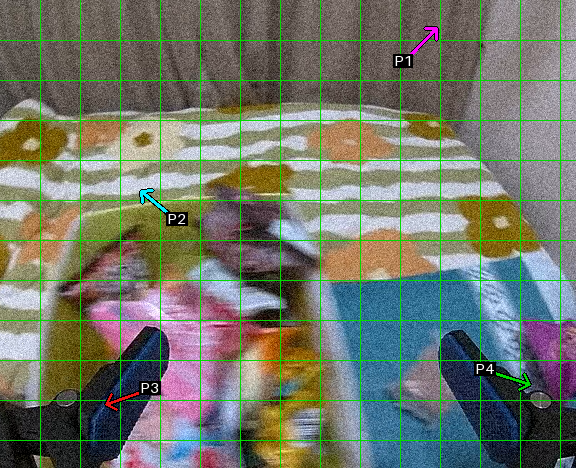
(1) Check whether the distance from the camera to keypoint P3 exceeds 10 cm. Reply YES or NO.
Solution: NO.
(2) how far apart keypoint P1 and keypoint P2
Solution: Around 119.9 cm.
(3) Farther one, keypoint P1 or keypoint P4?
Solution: Keypoint P1.
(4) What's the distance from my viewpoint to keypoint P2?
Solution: Around 76.8 cm.
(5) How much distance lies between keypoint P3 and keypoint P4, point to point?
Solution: Around 43.5 cm.
